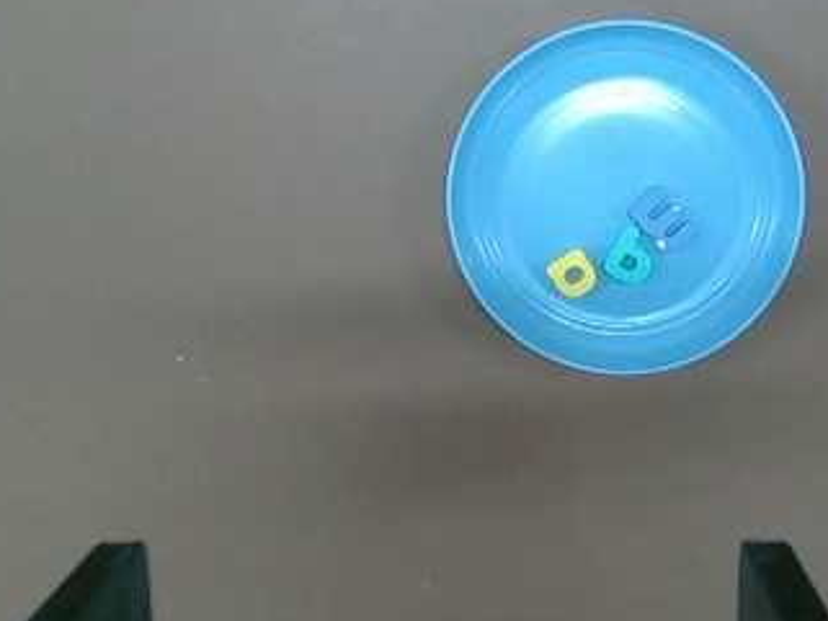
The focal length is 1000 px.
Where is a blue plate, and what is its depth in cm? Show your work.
Pixel: (625, 186)
Endpoints: (447, 197), (803, 197)
Apparent size = 803 - 447 = 356 px
Actual size ≈ 19.7 cm
Distance from the camera = focal length · actual size / apparent size = 1000 · 19.7 / 356 = 55.3 cm
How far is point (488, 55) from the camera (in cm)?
57.3
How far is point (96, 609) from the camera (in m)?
0.131
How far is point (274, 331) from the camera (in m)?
0.591
